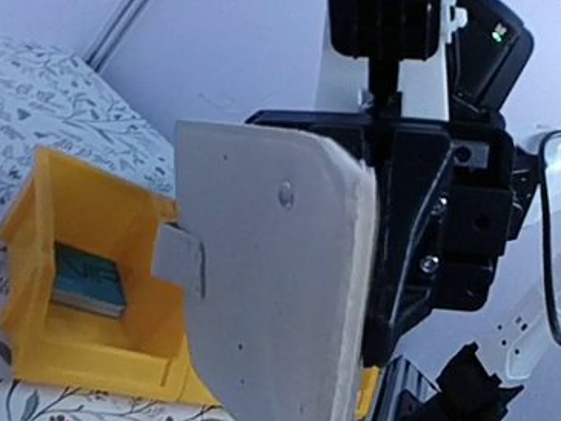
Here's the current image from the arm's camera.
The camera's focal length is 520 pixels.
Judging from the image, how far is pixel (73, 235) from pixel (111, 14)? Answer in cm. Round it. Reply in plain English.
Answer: Straight line: 59 centimeters.
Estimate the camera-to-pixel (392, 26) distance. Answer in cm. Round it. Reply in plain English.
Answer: Around 16 centimeters.
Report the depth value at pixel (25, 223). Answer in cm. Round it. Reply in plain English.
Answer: 34 centimeters.
